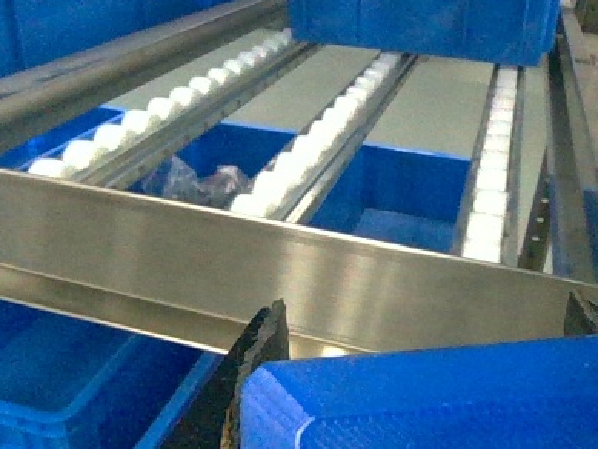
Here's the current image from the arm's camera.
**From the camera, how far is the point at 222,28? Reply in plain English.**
The distance between the lens and the point at 222,28 is 794 mm.

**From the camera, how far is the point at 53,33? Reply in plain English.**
The distance between the lens and the point at 53,33 is 602 mm.

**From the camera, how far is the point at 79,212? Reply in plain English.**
The distance between the lens and the point at 79,212 is 371 mm.

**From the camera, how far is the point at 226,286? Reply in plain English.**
The distance between the lens and the point at 226,286 is 358 mm.

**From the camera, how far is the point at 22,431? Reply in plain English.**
The distance between the lens and the point at 22,431 is 737 mm.

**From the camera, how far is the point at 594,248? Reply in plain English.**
The distance between the lens and the point at 594,248 is 332 mm.

